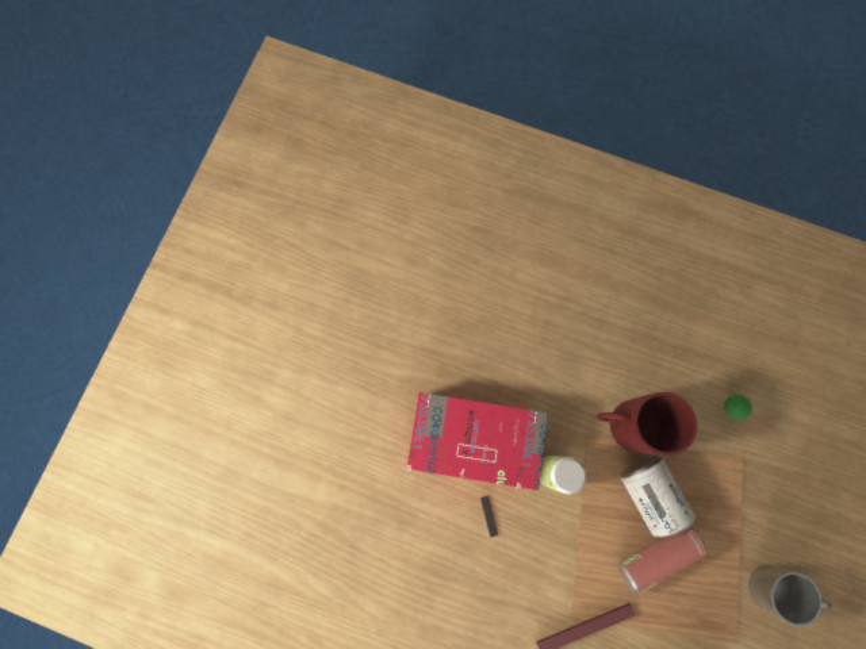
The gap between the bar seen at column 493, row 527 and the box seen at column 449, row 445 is 25 mm.
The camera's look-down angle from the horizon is 78 deg.
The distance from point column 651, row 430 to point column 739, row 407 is 147 mm.
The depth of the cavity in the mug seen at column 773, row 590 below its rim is 66 mm.
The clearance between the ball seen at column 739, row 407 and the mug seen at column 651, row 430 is 106 mm.
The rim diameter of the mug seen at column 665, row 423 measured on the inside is 86 mm.
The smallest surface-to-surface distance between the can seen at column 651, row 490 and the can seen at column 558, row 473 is 82 mm.
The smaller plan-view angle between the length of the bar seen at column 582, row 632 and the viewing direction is 68 deg.
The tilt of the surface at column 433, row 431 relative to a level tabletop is 0 deg.
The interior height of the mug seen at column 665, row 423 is 121 mm.
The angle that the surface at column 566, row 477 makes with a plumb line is 90 deg.
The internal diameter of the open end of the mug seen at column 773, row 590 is 71 mm.
